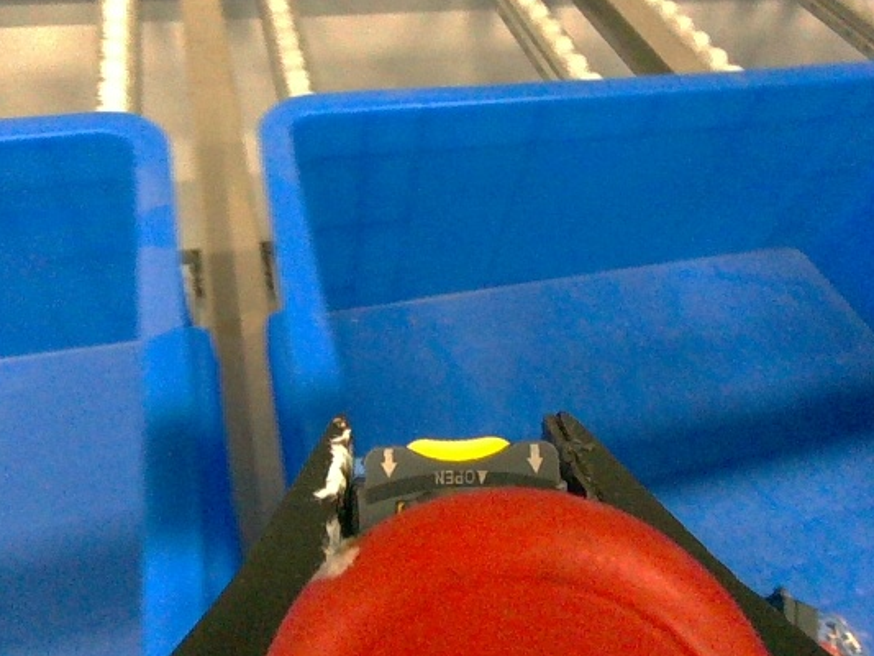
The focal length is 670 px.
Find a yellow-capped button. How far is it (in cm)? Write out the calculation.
Pixel: (468, 450)
Edge pixels: (414, 451), (504, 448)
Span in pixels = √((504 - 414)² + (451 - 448)²) = 90 px
True span ≈ 1.3 cm
Distance from the camera = focal length × true span / span in pixels = 670 × 1.3 / 90 = 9.7 cm
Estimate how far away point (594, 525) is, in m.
0.070
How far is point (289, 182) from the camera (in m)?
0.269
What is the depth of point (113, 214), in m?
0.309
